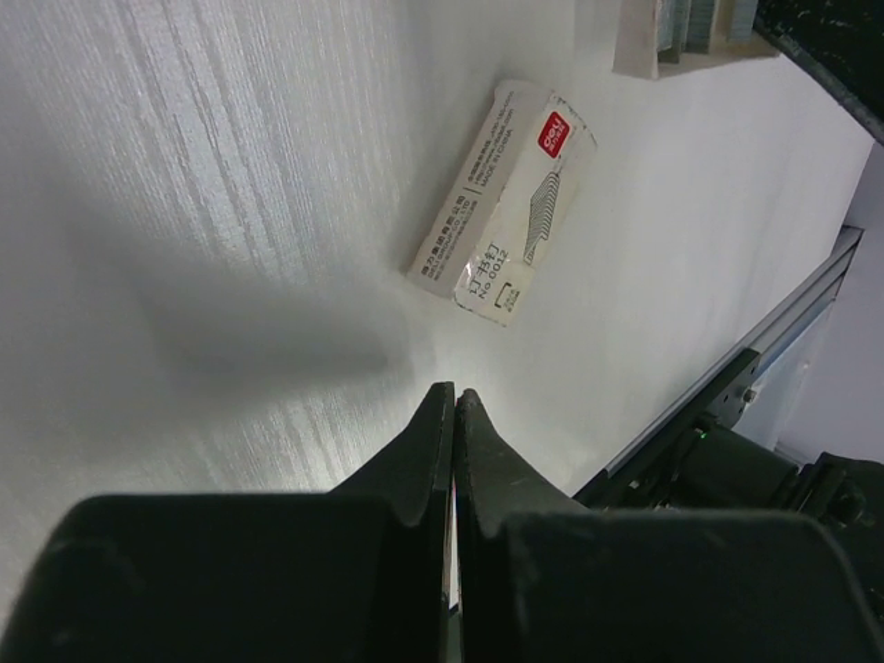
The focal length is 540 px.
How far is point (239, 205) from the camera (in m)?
0.101
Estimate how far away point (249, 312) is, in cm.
11.2
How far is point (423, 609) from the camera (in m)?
0.061
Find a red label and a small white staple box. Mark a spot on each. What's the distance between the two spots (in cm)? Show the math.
Red label: at (554, 134), depth ≈ 12.7 cm
Small white staple box: at (484, 249), depth ≈ 12.6 cm
Gap in the image plane ≈ 3.2 cm
Depth gap = 12.7 − 12.6 = 0.1 cm
Distance = √(gap in the image plane² + depth gap²) = √(3.2² + 0.1²) = 3.2 cm
